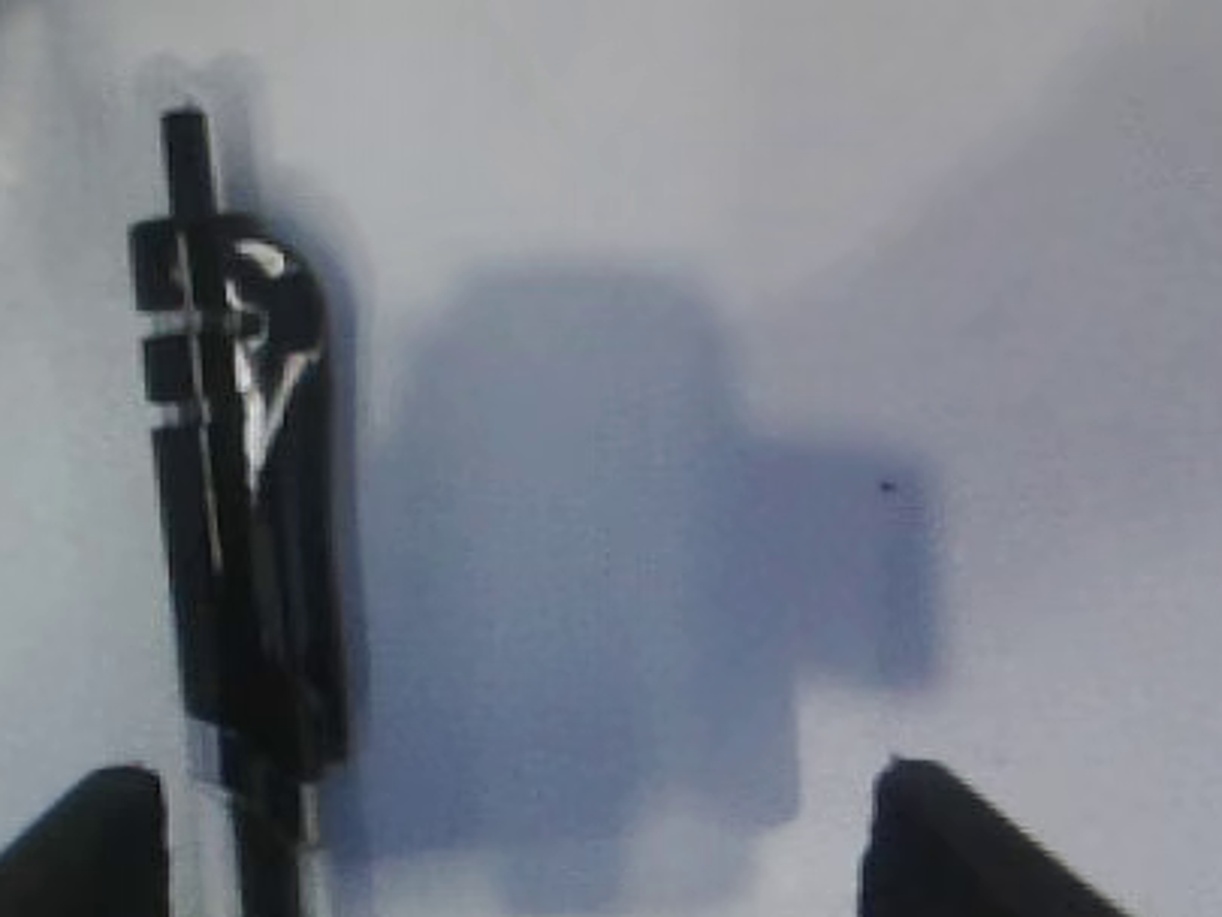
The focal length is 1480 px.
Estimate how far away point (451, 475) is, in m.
0.131
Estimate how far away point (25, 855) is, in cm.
10.0
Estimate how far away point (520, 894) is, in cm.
13.5
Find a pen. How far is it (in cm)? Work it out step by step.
Location: (236, 345)
Opposite edges: (181, 689), (343, 672)
Apparent size = √((343 - 181)² + (689 - 672)²) = 163 px
True size ≈ 1.4 cm
Depth = focal length × true size / apparent size = 1480 × 1.4 / 163 = 12.7 cm
